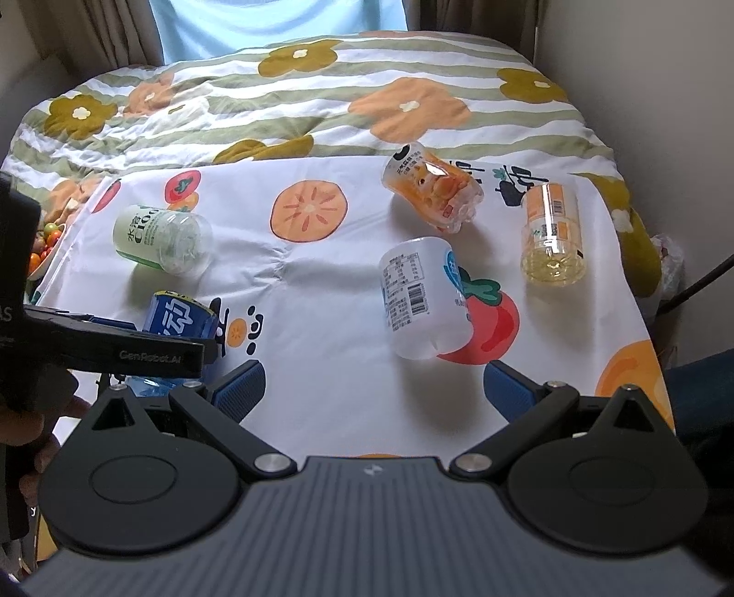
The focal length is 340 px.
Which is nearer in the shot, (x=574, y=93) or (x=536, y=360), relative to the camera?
(x=536, y=360)

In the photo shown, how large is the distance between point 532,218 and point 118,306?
0.435m

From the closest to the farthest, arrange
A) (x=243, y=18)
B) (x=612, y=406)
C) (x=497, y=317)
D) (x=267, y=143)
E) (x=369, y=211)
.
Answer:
(x=612, y=406) → (x=497, y=317) → (x=369, y=211) → (x=267, y=143) → (x=243, y=18)

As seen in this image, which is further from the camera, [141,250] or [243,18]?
[243,18]

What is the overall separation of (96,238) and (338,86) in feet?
2.332

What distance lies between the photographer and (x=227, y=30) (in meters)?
1.138

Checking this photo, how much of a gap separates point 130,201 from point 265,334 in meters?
0.318

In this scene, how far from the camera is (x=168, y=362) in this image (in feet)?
0.490

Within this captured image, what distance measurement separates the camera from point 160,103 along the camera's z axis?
0.897m

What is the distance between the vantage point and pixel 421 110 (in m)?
0.731

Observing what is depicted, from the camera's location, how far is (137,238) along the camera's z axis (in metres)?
0.279

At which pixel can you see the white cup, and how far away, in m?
[425, 299], 0.226 m

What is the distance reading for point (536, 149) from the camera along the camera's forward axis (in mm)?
583

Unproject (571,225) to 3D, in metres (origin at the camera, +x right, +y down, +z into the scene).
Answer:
(0.170, -0.048, 0.254)

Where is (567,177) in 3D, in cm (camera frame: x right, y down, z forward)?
(24.5, -13.1, 36.4)

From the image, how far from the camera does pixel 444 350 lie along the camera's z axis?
9.82 inches

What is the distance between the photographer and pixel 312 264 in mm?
315

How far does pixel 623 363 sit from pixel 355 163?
34.5cm

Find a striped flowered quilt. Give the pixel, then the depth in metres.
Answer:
[298, 101], 0.790 metres

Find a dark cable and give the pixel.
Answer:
(697,285)
